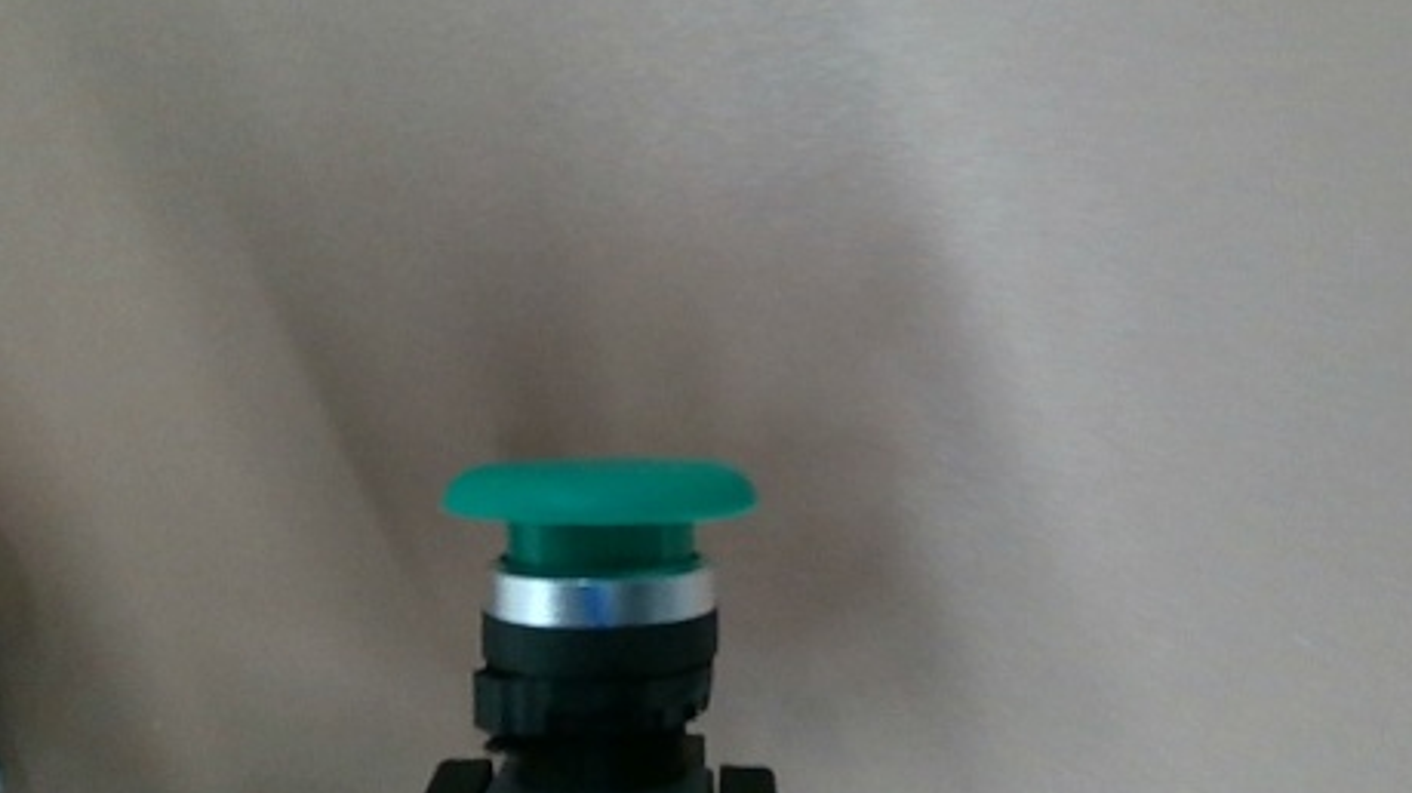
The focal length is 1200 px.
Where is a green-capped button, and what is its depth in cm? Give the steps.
Position in the image: (582, 517)
Edges: (472, 517), (727, 517)
Size in the image = 727 − 472 = 255 px
True size ≈ 2.9 cm
Distance from the camera = focal length × true size / size in the image = 1200 × 2.9 / 255 = 13.6 cm
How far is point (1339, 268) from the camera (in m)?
0.194
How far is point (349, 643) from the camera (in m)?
0.210
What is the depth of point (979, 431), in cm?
20.1
